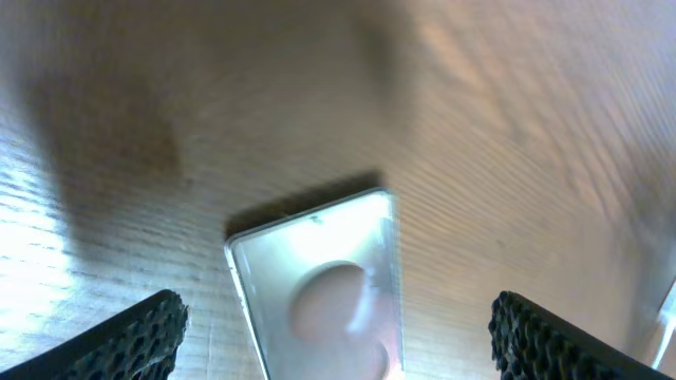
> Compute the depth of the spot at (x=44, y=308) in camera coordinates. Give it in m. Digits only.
0.113
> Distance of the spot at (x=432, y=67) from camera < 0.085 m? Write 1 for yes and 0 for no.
0
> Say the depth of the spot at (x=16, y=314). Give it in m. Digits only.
0.110
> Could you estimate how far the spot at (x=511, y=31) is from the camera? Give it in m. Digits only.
0.185
